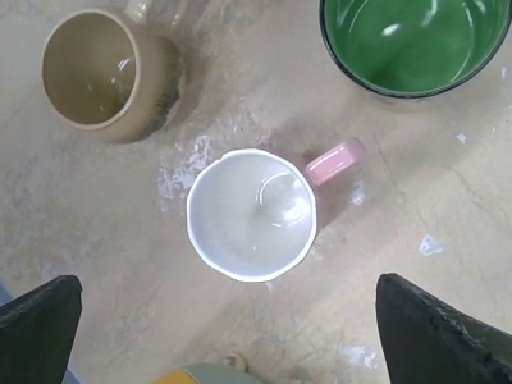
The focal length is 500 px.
**If a text caption were centered exactly between the tan cup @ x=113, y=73 and the cream mug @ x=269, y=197, on which side of the caption would the cream mug be: right or left?
a) left
b) right**
b

**To guide a person at the camera from the tan cup to the cream mug, do I say go right or left?
a) right
b) left**
a

**If objects were handed over in order from the top of the image to the bottom, which of the cream mug or the tan cup would be handed over last?
a) the cream mug
b) the tan cup**
a

